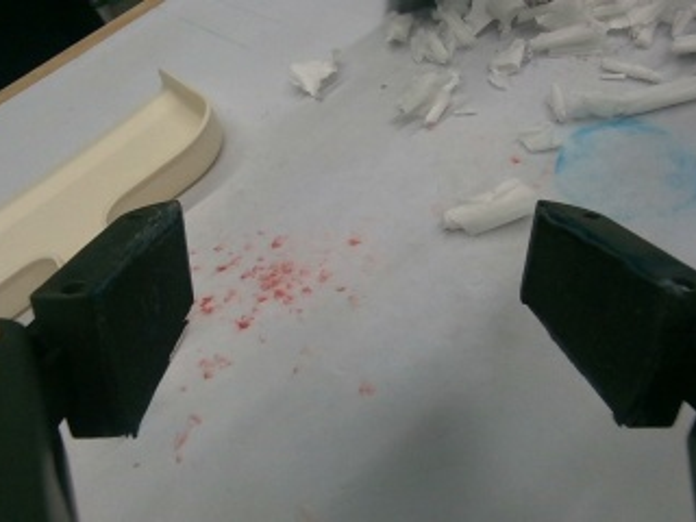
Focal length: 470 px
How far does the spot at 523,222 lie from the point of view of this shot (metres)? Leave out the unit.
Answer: 0.163
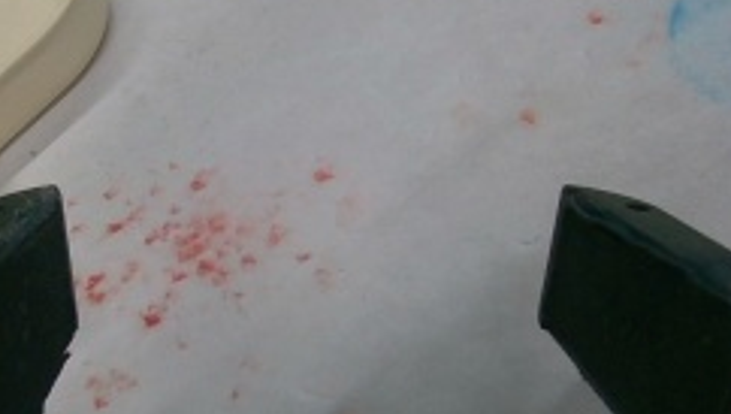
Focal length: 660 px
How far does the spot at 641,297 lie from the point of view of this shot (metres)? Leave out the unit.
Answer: 0.085
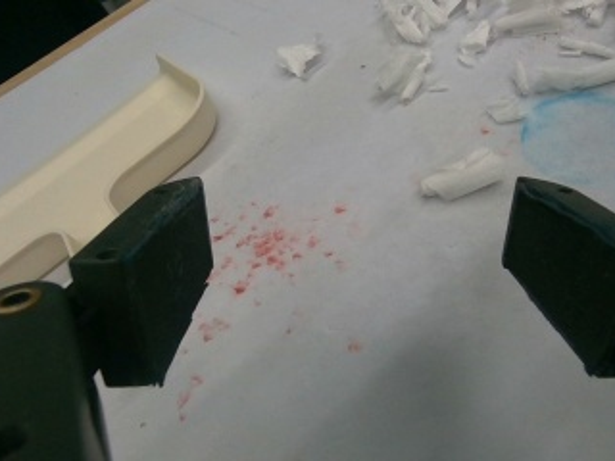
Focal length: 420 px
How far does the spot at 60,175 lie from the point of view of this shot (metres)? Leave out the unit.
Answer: 0.257
